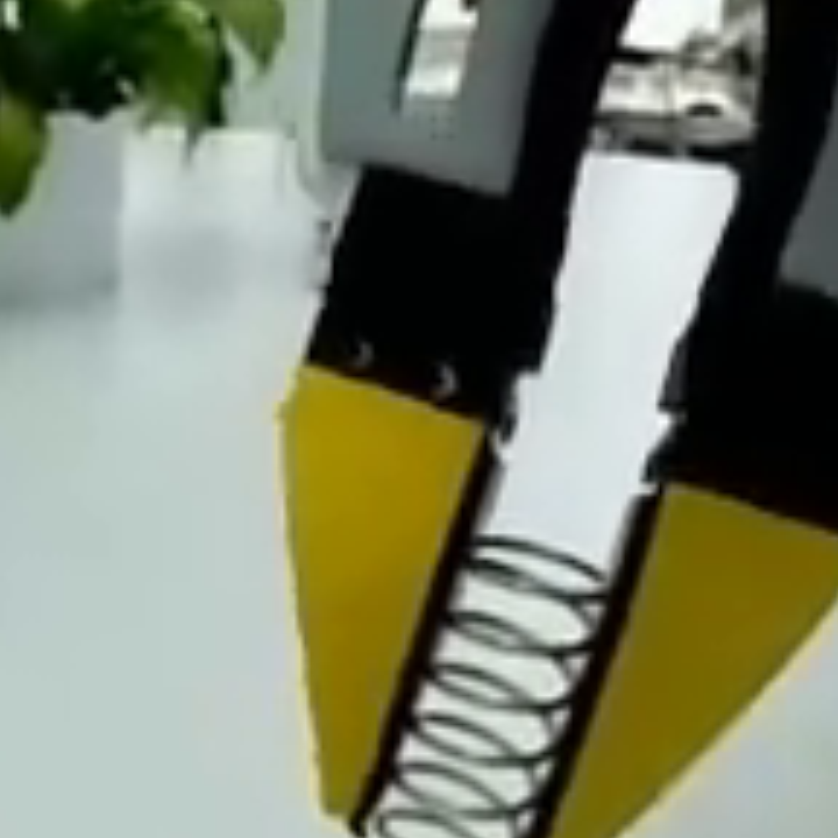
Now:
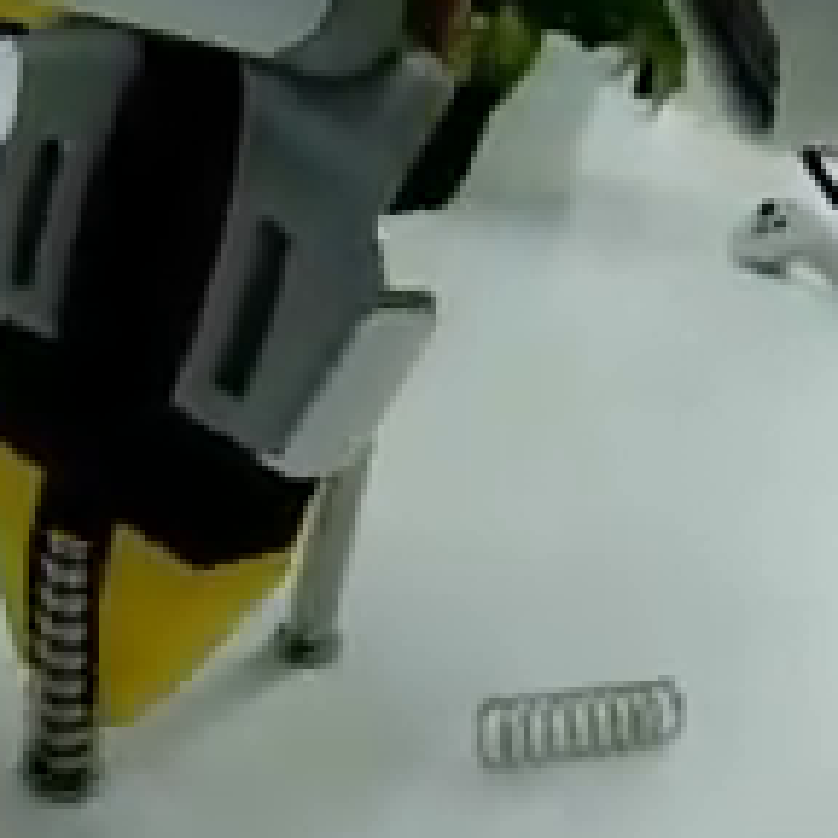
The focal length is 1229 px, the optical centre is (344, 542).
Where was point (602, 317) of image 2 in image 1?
[156, 401]
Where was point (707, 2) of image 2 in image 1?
moved
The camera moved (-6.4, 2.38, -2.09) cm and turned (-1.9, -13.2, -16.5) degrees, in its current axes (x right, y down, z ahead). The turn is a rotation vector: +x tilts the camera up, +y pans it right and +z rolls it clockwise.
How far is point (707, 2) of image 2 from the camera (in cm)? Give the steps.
Same point in image 1: it moved, so can't triangulate
Estimated depth ≈ 17.6 cm
